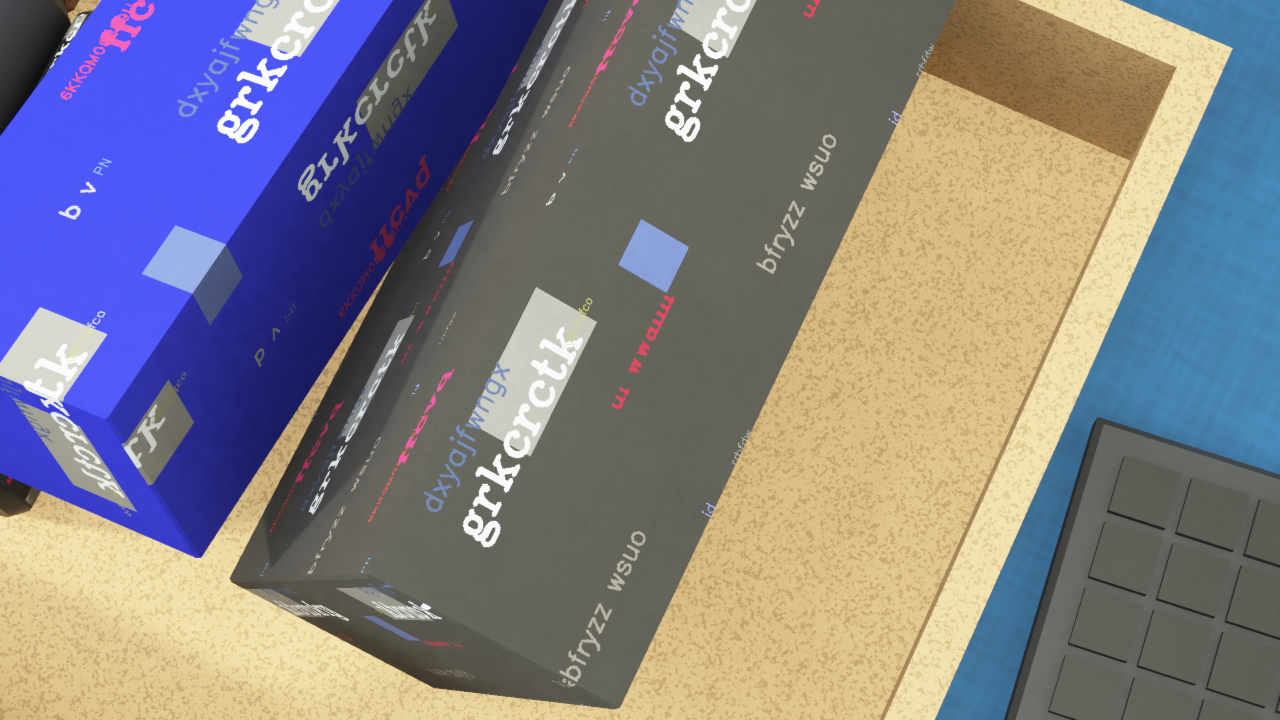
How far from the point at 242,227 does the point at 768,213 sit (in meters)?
0.12

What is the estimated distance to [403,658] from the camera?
2.250ft

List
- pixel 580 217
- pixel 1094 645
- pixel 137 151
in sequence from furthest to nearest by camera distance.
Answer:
pixel 1094 645 → pixel 137 151 → pixel 580 217

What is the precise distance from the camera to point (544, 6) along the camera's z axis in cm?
72.0

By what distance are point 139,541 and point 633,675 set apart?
0.20 metres

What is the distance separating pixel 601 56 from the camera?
624 mm

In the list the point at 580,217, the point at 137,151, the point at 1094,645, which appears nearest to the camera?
the point at 580,217

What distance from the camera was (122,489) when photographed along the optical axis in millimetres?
636

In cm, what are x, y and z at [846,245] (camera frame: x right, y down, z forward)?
(5.8, -3.2, 75.4)

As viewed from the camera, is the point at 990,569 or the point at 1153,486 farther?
the point at 1153,486

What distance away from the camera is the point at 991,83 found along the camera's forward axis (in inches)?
29.67

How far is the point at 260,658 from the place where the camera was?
725 millimetres

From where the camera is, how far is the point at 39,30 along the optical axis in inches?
28.60

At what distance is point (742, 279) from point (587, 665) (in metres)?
0.09

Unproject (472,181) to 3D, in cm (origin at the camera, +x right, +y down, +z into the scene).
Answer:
(-4.3, -4.6, 68.6)

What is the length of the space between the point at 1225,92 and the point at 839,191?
0.20 m

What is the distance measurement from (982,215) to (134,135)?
248 millimetres

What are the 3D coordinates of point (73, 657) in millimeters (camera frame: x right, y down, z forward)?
(-154, 81, 725)

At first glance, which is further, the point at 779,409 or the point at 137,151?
the point at 779,409

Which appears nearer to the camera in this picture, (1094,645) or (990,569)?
(990,569)

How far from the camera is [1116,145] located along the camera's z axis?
0.75 m

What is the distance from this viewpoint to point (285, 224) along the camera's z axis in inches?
25.08

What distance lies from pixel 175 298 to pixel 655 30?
125 millimetres
